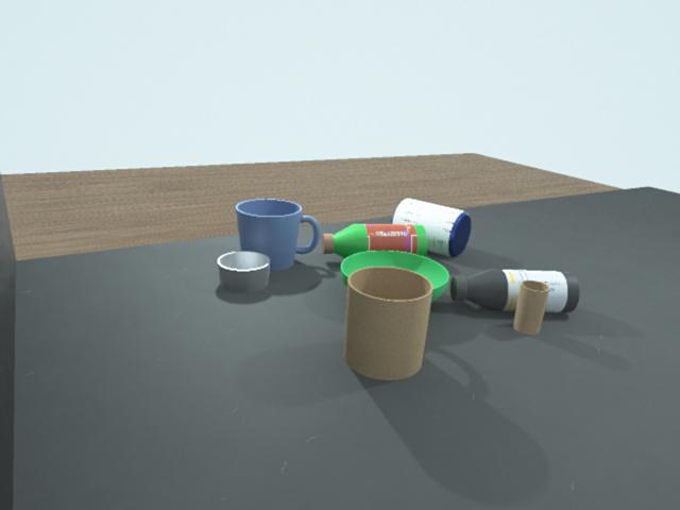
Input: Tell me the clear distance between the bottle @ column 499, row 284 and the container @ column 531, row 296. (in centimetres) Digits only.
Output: 1.1
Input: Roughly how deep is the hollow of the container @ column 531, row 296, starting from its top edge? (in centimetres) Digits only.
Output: 5.0
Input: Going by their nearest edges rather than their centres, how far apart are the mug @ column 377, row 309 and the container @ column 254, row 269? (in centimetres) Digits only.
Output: 16.3
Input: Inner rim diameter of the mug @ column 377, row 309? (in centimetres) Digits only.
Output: 7.8
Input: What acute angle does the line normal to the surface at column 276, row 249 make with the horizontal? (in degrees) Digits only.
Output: 7
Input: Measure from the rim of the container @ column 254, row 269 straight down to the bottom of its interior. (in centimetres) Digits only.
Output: 2.9
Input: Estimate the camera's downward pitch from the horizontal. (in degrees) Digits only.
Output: 21
